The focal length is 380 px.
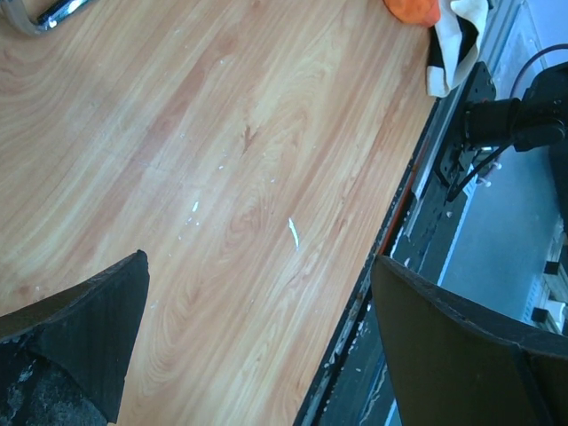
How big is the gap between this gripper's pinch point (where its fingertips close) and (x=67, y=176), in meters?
0.158

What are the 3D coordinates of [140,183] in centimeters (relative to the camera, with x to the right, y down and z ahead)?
(-10.1, -2.1, 26.5)

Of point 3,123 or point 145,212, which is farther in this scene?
point 145,212

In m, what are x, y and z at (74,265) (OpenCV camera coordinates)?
(-0.135, 0.034, 0.240)

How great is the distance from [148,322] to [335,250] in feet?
0.664

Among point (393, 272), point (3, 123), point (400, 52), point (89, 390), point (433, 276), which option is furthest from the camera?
point (433, 276)

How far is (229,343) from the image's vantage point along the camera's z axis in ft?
1.057

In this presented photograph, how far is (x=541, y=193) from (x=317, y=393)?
2.184 feet

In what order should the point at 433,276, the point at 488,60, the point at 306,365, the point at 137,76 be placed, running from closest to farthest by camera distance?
the point at 137,76 → the point at 306,365 → the point at 433,276 → the point at 488,60

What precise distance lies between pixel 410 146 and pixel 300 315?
252mm

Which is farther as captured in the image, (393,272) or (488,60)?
(488,60)

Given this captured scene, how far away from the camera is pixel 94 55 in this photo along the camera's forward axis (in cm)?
24.0

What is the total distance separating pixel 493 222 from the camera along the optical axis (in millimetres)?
652

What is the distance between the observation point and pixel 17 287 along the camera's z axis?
0.718ft

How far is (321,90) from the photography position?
37.6cm

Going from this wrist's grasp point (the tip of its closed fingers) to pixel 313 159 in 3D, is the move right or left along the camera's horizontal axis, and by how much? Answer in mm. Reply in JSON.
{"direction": "right", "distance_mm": 38}

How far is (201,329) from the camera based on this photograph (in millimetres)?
303

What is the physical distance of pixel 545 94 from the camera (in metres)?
0.457

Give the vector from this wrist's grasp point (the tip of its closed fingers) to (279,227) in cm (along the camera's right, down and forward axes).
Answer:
(0.5, -0.5, 20.2)

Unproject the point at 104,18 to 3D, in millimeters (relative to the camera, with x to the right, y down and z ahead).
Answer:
(-117, -126, 242)

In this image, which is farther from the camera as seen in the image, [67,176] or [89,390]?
[67,176]

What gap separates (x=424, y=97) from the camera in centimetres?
49.6

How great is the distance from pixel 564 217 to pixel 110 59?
989 mm

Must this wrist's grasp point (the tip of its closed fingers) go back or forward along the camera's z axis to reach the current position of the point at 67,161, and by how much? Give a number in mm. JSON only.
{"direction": "forward", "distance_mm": 84}

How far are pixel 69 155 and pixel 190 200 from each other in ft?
0.292

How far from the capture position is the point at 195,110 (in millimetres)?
290

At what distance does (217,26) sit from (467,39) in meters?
0.348
